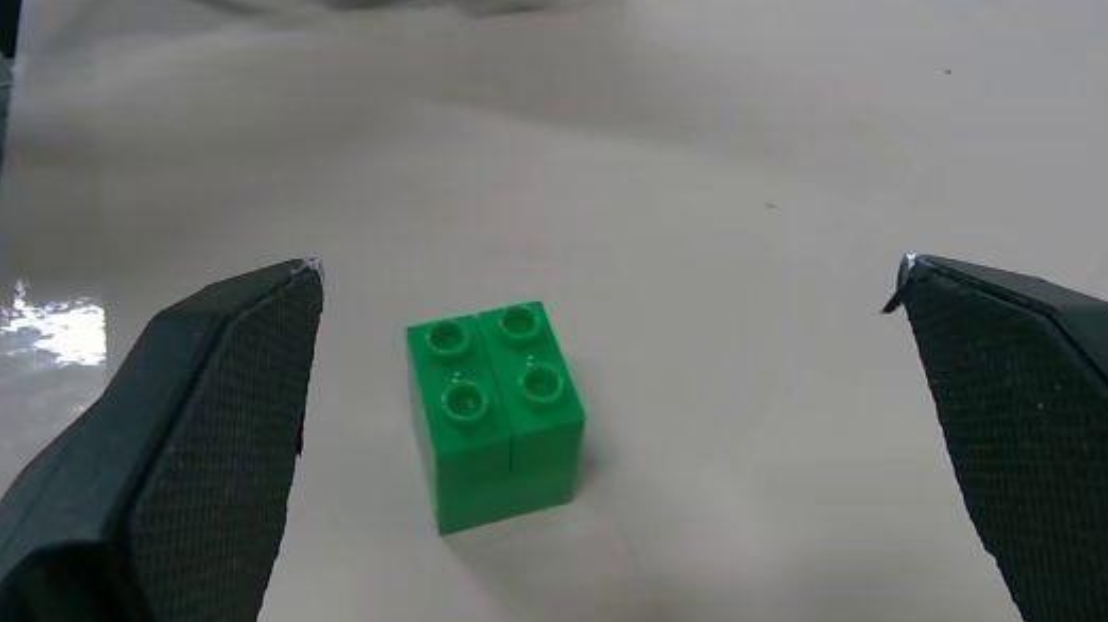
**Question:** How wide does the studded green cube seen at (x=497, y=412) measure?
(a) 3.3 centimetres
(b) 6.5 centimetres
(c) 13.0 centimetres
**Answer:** a

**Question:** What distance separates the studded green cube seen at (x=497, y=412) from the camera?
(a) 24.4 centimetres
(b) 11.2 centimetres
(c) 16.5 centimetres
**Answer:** c

